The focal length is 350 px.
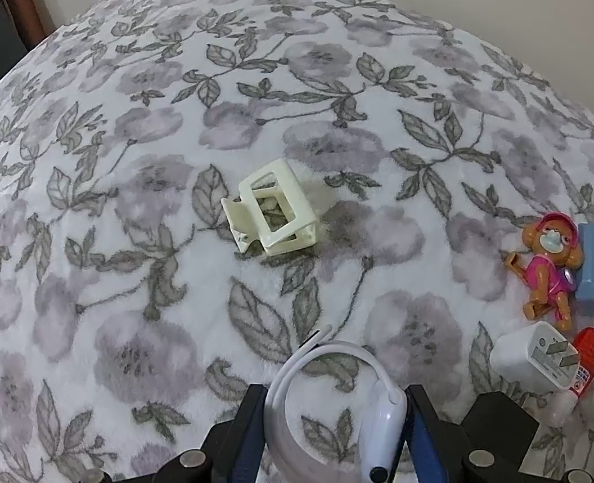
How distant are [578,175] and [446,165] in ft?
0.50

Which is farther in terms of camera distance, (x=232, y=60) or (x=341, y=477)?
(x=232, y=60)

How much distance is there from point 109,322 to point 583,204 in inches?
15.09

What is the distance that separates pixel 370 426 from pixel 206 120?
253 mm

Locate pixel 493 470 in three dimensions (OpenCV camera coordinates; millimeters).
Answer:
(45, 51, 57)

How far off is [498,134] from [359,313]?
0.689 ft

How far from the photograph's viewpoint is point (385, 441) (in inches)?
3.60

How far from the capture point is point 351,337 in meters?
0.19

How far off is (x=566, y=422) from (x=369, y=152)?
242mm

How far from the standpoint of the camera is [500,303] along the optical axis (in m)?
0.20

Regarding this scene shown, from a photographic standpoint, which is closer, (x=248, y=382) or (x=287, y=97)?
(x=248, y=382)

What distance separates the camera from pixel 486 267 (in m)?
0.21

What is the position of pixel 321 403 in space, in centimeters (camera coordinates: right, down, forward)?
(1.2, 8.8, 17.3)

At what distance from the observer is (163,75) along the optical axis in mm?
302

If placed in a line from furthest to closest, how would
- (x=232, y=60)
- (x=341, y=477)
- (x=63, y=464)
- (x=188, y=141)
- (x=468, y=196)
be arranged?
(x=232, y=60), (x=188, y=141), (x=468, y=196), (x=63, y=464), (x=341, y=477)

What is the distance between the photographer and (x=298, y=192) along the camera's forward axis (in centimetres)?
19.7

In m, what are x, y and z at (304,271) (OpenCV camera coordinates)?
(0.004, 0.018, 0.208)

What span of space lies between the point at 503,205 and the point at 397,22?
26.3 centimetres

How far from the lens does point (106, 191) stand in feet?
0.79

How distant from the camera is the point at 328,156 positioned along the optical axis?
9.61 inches

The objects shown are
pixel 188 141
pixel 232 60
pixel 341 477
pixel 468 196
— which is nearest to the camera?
pixel 341 477

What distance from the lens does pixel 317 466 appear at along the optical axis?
97 millimetres

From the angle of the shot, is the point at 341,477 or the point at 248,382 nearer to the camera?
the point at 341,477
